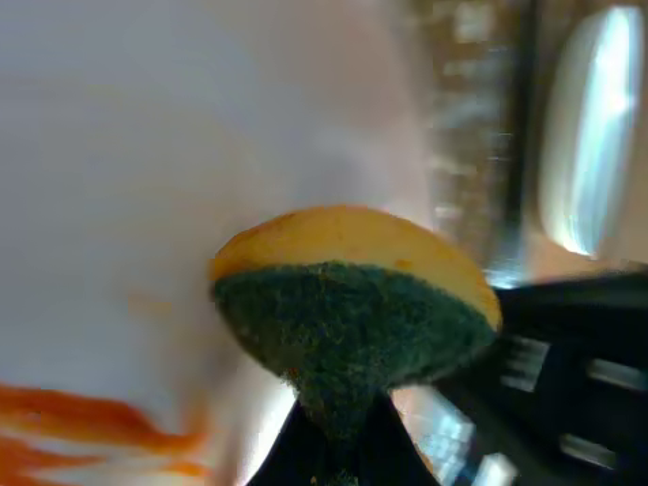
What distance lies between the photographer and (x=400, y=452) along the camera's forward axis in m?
0.063

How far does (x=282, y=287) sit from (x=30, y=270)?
0.130ft

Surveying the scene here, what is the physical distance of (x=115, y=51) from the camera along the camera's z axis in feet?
0.246

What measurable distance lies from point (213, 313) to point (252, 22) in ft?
0.209

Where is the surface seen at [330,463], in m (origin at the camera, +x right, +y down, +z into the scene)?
(0.001, 0.038, 0.076)

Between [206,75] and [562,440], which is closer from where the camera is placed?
[206,75]

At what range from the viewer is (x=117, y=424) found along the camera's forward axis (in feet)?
0.288

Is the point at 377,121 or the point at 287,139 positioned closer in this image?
the point at 287,139

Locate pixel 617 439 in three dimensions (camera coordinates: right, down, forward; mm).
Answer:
(72, 48, 103)

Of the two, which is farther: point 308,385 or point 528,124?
point 528,124

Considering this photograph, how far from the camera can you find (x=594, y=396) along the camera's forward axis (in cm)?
10.7

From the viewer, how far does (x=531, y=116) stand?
0.831 feet

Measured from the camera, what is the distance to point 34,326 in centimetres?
7.4

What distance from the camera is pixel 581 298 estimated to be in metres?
0.111

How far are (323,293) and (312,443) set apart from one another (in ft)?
0.075

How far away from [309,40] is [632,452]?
12.6 centimetres

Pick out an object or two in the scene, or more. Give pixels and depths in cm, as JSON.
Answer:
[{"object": "sponge", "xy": [353, 304], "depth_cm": 7.2}]

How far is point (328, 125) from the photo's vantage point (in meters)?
0.118
